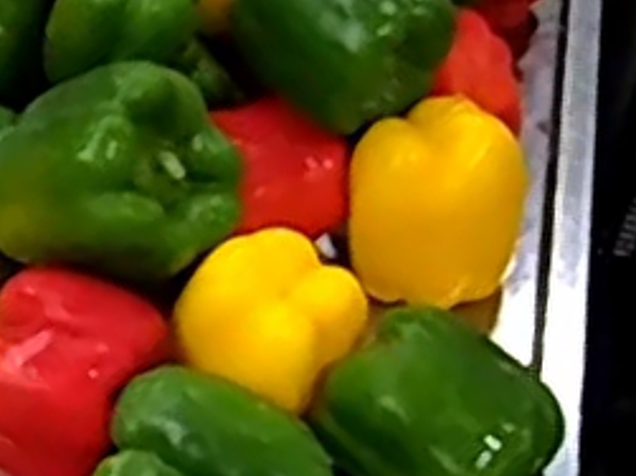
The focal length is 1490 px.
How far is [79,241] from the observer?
0.682 m

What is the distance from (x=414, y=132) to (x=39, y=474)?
261 millimetres

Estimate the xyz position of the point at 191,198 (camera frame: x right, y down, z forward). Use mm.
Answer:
(-60, -19, 706)

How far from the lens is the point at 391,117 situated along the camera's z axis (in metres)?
0.787

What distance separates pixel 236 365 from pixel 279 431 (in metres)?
0.048

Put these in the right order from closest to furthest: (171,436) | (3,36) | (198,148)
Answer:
(171,436), (198,148), (3,36)

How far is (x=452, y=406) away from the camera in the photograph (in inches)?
26.03

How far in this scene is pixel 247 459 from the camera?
0.650 m

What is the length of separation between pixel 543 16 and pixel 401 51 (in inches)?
10.68

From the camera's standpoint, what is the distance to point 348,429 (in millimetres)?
677

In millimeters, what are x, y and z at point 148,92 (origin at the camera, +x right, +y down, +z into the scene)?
(-78, -67, 680)

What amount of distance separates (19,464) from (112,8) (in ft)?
0.736

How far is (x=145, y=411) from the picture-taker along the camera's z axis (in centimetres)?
64.8

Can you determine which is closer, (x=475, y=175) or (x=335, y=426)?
(x=335, y=426)

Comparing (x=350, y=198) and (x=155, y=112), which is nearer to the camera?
(x=155, y=112)

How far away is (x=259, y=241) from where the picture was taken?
70.6 cm

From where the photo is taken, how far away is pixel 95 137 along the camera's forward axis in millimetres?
668

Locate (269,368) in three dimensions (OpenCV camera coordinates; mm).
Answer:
(-22, 61, 694)

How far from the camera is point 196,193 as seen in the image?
0.708 metres

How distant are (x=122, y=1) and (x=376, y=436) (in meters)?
0.242

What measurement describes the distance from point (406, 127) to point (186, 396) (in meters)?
0.204

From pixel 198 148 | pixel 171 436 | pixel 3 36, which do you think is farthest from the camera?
pixel 3 36

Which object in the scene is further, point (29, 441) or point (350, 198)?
point (350, 198)
